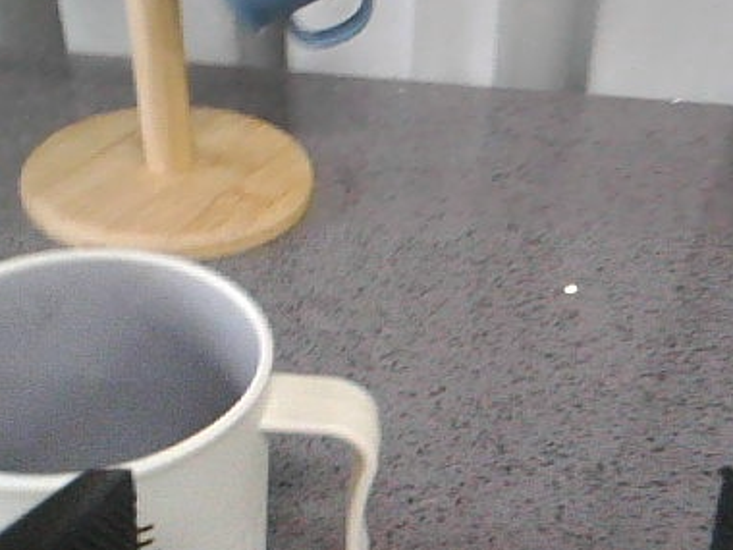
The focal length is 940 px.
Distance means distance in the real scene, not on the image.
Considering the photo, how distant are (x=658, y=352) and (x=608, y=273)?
0.178ft

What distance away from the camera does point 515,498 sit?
30.6 cm

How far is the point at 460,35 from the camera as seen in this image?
0.552 meters

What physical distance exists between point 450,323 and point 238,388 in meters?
0.153

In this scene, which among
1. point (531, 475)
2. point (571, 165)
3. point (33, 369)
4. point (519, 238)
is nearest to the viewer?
point (33, 369)

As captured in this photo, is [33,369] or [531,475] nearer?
[33,369]

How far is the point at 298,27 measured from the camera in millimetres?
418

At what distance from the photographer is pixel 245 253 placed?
1.353 ft

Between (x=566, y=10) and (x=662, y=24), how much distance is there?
0.182 ft

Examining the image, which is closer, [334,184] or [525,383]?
[525,383]

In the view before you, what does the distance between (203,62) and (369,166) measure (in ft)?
0.498

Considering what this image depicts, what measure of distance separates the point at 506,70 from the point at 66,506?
491 millimetres

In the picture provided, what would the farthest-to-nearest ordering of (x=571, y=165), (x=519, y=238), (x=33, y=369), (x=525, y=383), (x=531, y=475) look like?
(x=571, y=165) > (x=519, y=238) > (x=525, y=383) > (x=531, y=475) > (x=33, y=369)

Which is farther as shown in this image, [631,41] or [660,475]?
[631,41]

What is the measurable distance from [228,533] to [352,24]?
0.262 m

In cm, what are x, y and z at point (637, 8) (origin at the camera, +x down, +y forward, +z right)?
(-15.1, 53.3, 15.4)

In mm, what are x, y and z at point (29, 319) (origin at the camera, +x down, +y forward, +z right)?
(11, 242, -83)

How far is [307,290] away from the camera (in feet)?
1.287

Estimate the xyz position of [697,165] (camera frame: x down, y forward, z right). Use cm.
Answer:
(-5.9, 49.6, 17.6)

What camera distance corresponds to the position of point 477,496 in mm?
306

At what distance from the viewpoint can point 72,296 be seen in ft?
0.802

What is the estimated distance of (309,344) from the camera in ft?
1.197

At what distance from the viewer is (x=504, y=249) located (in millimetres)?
423
